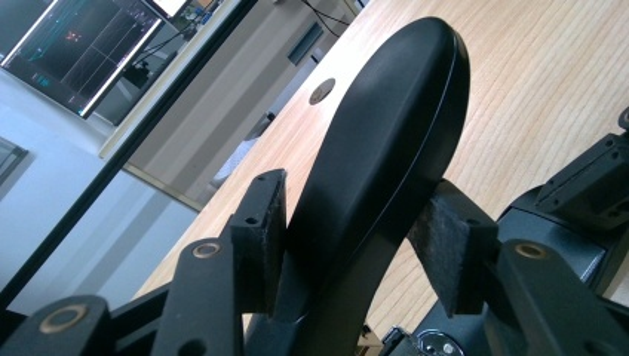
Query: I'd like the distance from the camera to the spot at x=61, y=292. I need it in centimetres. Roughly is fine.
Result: 126 centimetres
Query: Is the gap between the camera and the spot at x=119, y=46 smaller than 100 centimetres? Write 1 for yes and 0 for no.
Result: 0
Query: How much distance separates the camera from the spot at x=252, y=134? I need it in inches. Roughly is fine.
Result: 80 inches
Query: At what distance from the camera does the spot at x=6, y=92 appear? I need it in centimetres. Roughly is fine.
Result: 117 centimetres
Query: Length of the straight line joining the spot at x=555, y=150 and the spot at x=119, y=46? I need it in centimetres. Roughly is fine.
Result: 184 centimetres
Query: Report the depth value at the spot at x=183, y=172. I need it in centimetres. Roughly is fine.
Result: 143 centimetres
